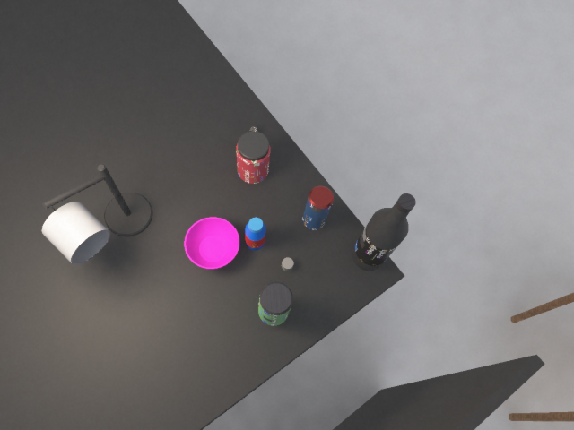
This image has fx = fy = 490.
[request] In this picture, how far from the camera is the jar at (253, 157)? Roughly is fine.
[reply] 1.06 metres.
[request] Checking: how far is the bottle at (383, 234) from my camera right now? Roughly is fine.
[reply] 0.92 metres.
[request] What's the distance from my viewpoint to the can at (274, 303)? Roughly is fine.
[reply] 0.94 metres.
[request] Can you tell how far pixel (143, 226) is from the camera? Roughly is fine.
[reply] 1.09 metres.
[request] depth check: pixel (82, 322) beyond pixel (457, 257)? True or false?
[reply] False.
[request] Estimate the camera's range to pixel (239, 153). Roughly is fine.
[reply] 1.08 metres.
